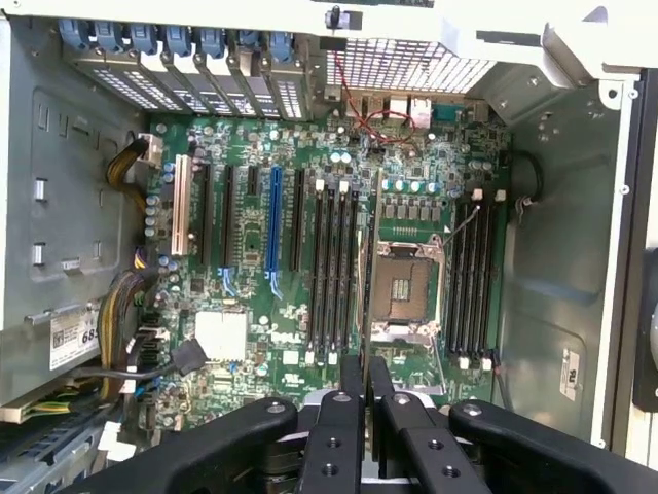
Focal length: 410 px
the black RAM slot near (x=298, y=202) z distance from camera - 353 millimetres
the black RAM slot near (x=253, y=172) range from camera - 349 millimetres
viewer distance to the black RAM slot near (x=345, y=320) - 359 millimetres
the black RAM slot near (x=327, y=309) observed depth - 359 millimetres
